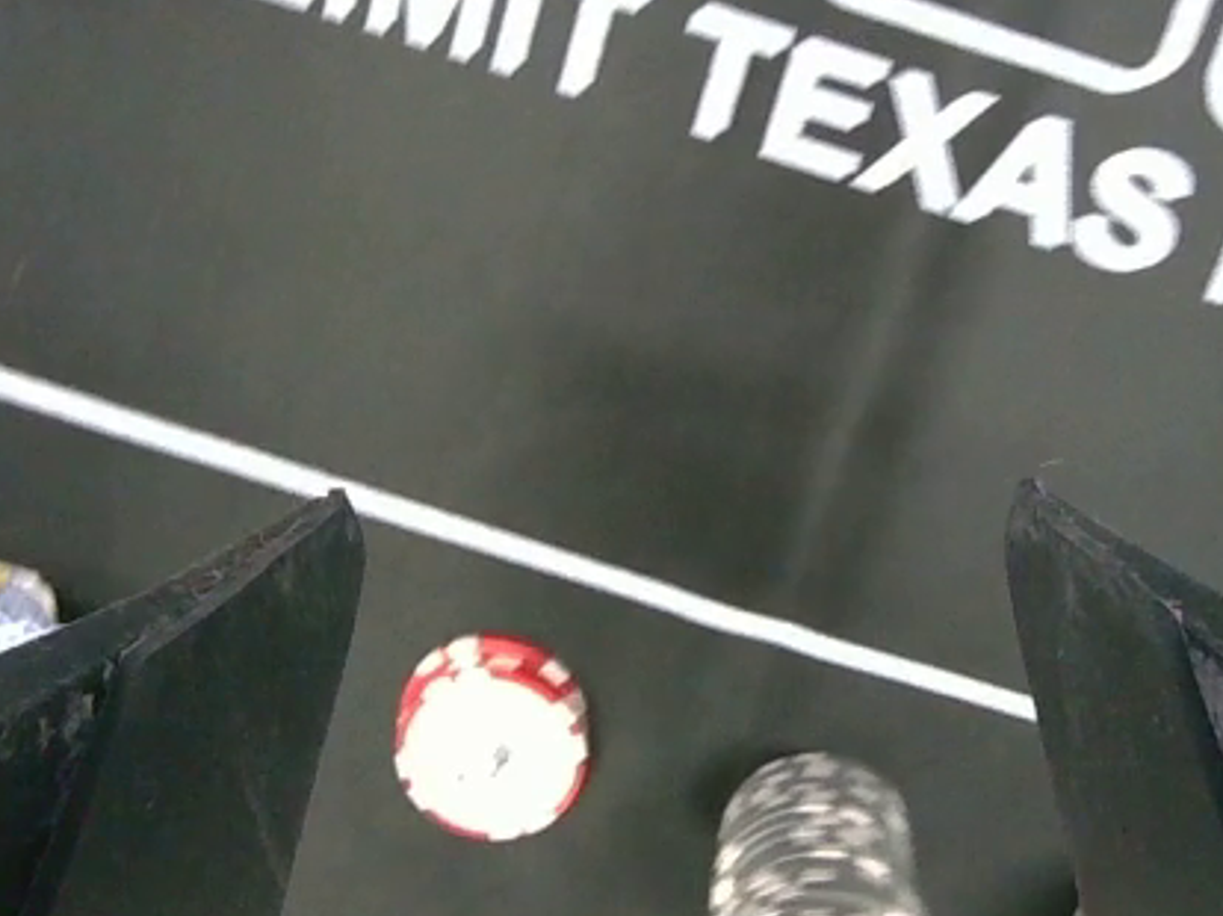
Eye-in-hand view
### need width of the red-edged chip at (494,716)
40 mm.

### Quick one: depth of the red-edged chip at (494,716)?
243 mm.

